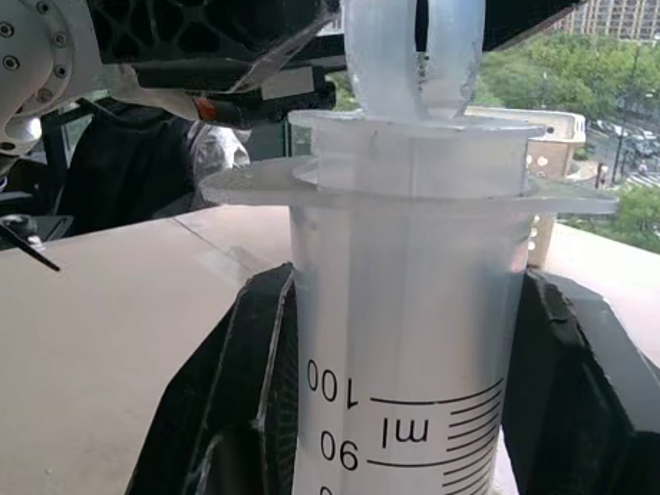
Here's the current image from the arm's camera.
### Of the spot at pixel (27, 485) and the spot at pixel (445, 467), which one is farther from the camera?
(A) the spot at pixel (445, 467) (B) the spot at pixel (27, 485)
(B)

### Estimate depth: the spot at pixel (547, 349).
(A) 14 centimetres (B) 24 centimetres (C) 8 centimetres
(C)

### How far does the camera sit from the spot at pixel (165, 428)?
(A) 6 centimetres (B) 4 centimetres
(A)

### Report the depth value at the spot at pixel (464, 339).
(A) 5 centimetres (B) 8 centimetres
(B)

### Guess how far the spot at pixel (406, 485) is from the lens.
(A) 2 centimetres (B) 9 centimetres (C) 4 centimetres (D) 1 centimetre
(B)

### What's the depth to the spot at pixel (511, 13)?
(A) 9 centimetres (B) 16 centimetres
(B)

